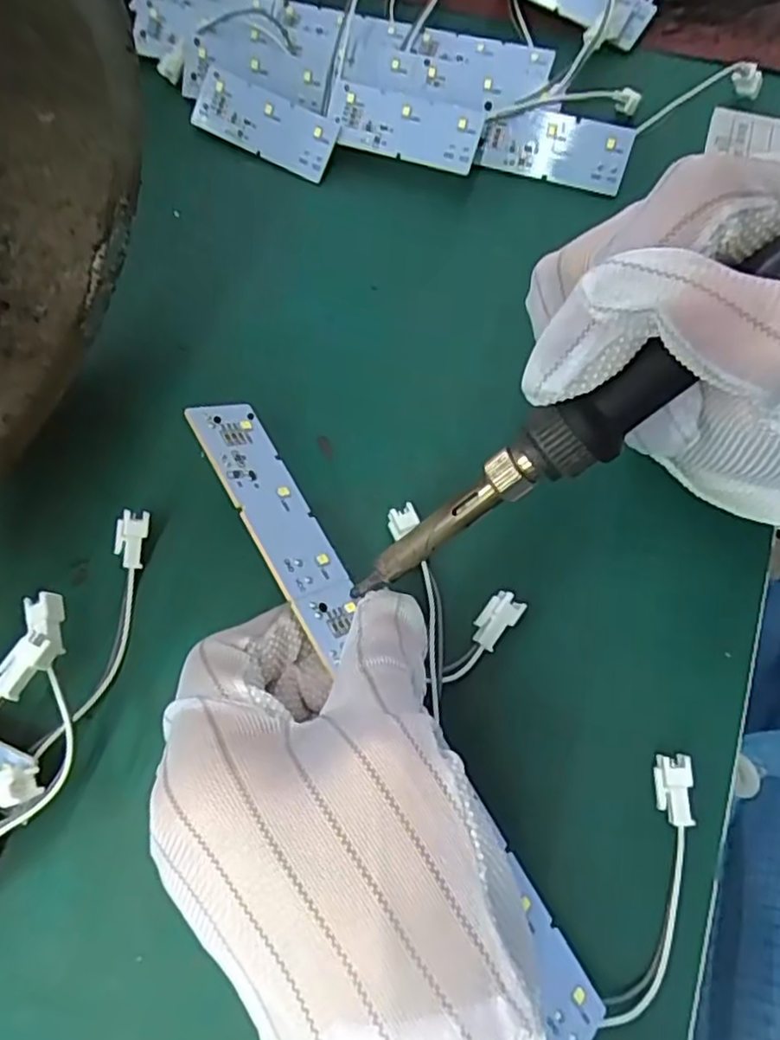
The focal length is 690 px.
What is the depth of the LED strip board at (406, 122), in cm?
28.2
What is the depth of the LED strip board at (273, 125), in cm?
29.4
